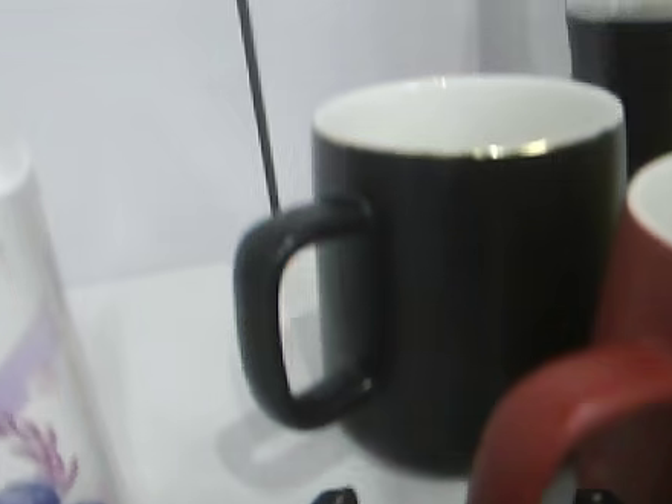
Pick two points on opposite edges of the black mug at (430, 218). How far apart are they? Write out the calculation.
Physical size ≈ 11.7 cm
Edges: (376, 454), (464, 76)
Size in the image = √((464 − 376)² + (454 − 76)²) = 388 px
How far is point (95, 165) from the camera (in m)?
0.302
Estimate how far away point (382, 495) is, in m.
0.194
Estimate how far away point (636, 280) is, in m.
0.132
